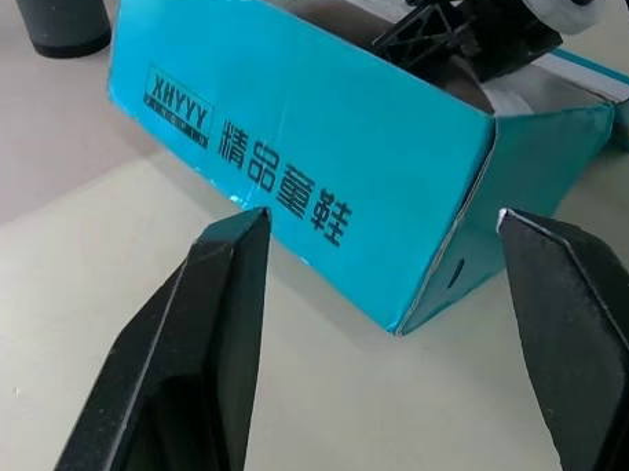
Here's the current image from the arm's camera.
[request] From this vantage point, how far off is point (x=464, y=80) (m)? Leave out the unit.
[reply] 0.236
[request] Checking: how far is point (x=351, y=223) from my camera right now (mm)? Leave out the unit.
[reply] 201
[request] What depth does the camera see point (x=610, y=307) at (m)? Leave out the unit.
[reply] 0.065
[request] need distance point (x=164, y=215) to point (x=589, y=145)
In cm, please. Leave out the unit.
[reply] 20.1
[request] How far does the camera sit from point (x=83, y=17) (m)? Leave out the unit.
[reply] 0.355
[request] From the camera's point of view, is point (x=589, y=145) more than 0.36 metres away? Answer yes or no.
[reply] No.
